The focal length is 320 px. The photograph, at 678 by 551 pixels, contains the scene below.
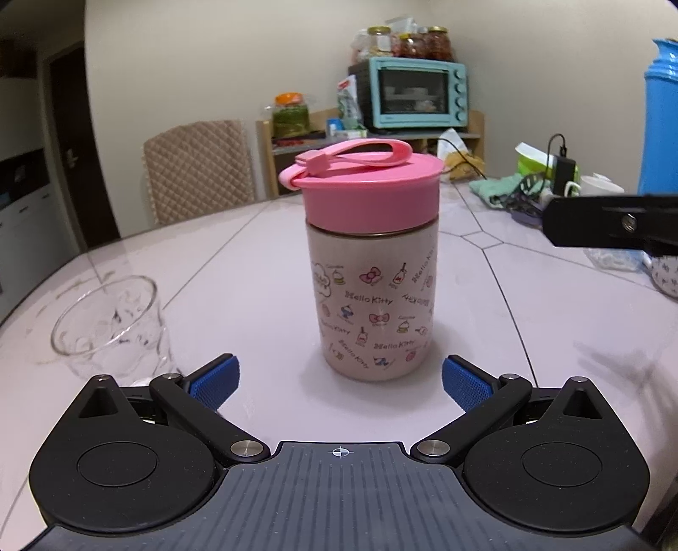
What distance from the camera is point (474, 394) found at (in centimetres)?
10.6

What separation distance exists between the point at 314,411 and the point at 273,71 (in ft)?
4.399

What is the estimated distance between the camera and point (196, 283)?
0.358 meters

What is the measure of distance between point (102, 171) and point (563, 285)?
1595 mm

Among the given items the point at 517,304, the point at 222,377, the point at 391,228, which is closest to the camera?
the point at 222,377

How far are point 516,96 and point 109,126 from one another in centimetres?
164.6

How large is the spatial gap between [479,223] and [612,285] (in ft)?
0.734

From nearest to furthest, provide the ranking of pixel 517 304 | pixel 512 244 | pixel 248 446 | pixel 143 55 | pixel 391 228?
1. pixel 248 446
2. pixel 391 228
3. pixel 517 304
4. pixel 512 244
5. pixel 143 55

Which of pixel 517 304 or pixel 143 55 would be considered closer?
pixel 517 304

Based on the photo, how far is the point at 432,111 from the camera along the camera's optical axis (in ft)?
3.742

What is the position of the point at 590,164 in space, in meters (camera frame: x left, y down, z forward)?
(-0.768, -0.357, 0.715)

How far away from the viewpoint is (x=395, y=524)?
4.0 centimetres

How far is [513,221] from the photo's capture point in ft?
1.479

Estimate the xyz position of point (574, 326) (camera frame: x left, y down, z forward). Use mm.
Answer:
(-218, 44, 239)

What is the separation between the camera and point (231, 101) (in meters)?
1.109

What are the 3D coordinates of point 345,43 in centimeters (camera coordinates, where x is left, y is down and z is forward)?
(-0.8, -103.8, 111.9)

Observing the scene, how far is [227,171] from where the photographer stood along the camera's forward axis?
112.0 cm

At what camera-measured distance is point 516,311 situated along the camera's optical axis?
0.878ft

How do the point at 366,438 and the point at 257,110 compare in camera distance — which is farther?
the point at 257,110

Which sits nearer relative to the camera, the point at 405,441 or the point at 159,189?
the point at 405,441

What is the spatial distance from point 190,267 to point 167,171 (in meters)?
0.879

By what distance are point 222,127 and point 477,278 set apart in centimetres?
111.7

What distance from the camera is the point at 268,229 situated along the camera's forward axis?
487 millimetres
